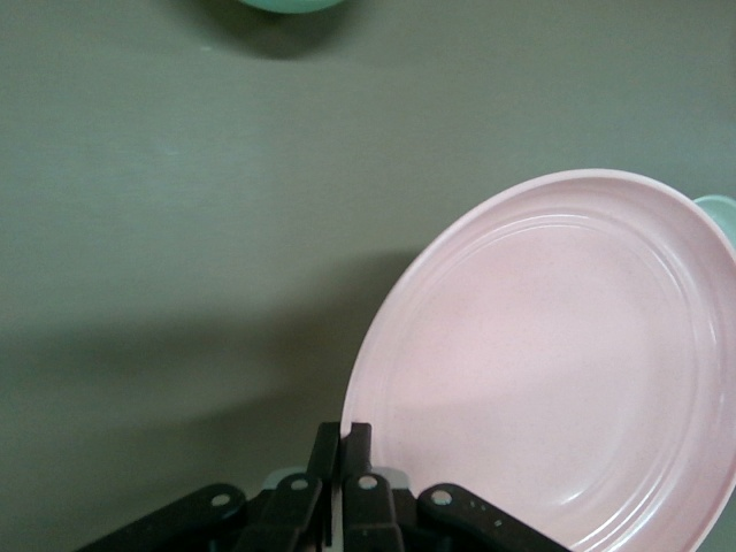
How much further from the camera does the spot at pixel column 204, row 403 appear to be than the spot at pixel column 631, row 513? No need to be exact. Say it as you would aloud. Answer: fifty-nine millimetres
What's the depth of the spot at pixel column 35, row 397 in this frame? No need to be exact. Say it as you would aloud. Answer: two hundred twenty-three millimetres
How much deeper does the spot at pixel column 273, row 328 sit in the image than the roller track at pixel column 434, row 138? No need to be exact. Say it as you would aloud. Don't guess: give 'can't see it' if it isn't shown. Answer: can't see it
